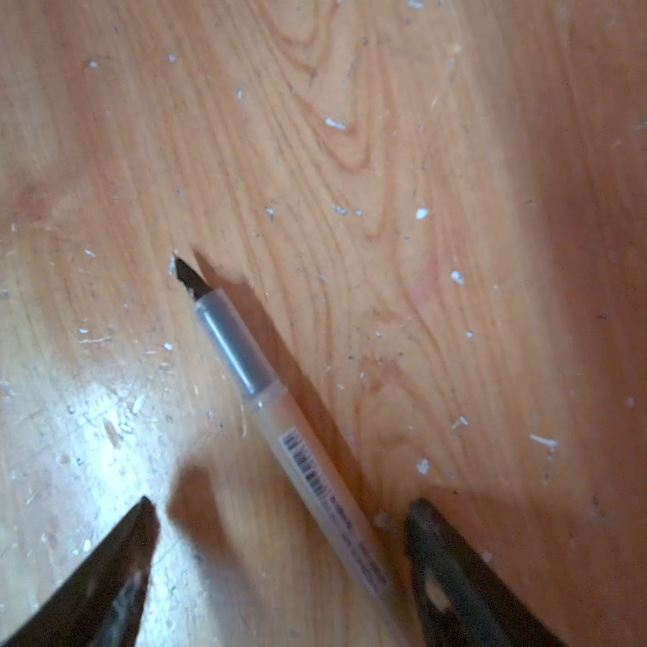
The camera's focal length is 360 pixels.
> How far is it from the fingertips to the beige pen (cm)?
1.9 centimeters.
